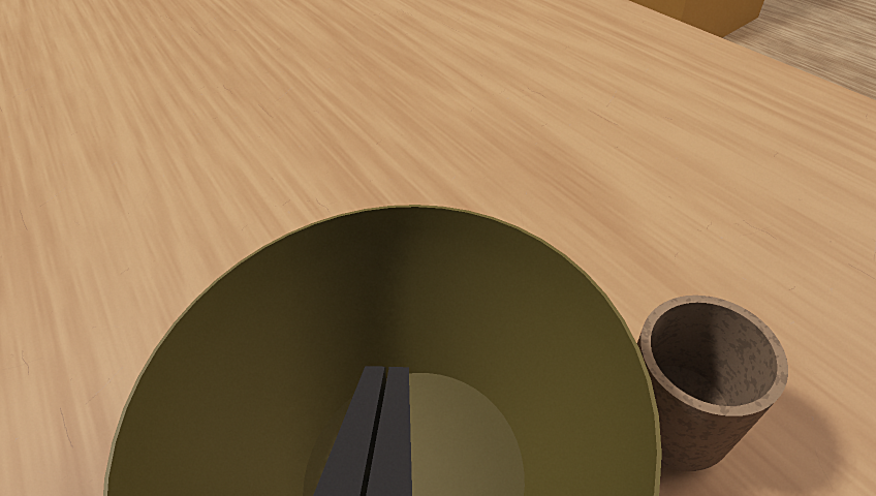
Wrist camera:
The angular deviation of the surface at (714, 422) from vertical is 0 degrees.
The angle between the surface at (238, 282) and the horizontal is 82 degrees.
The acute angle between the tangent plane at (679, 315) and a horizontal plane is 90 degrees.
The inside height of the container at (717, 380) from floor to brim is 4.9 centimetres.
